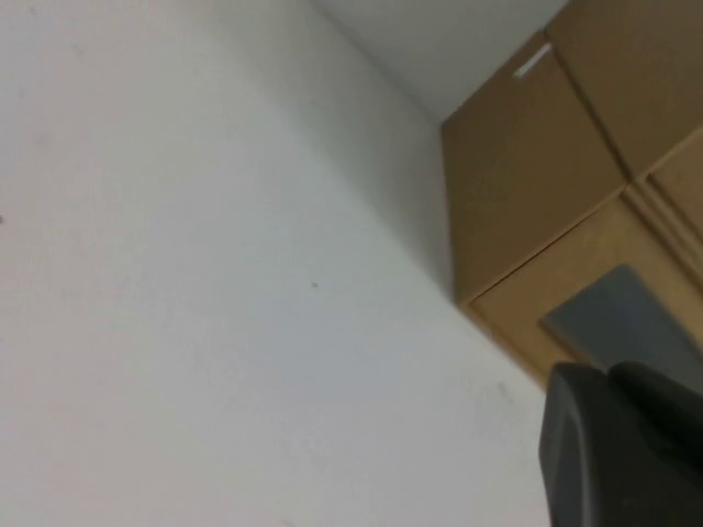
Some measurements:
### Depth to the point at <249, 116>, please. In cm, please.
46.9

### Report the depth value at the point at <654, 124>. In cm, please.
43.7

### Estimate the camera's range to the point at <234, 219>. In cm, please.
37.2

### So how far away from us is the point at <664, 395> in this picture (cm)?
9.8

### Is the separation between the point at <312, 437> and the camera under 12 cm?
no

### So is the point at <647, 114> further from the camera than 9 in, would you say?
yes

